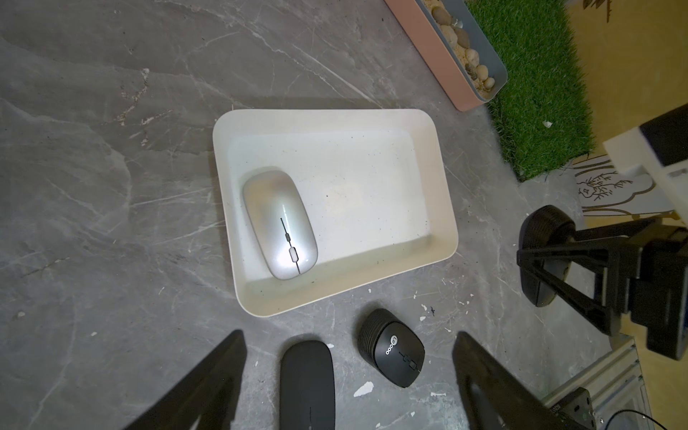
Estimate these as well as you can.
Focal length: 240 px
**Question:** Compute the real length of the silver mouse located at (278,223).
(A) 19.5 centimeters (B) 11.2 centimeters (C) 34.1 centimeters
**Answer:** (B)

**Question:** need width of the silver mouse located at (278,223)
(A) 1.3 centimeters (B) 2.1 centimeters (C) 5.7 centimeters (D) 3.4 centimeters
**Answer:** (C)

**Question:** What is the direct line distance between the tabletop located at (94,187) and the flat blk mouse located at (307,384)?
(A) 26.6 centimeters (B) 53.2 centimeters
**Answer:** (A)

